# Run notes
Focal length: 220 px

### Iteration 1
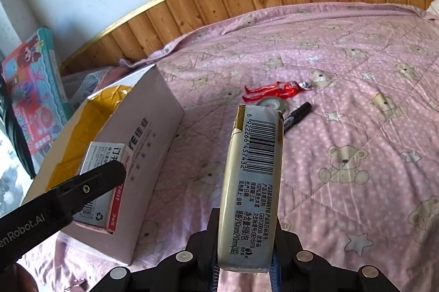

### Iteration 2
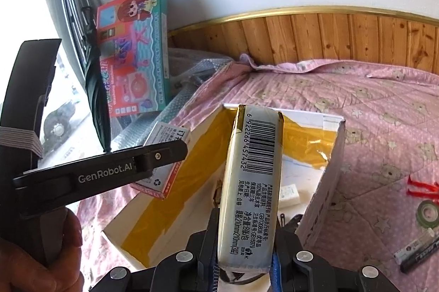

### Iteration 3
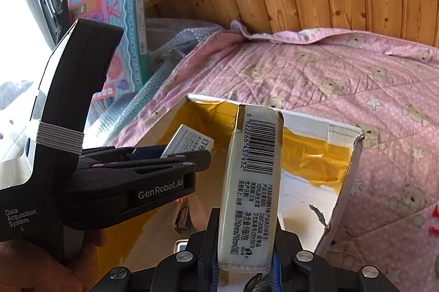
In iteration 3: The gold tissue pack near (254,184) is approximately 0.9 inches in width.
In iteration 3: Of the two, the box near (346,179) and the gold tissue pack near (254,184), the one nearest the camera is the gold tissue pack.
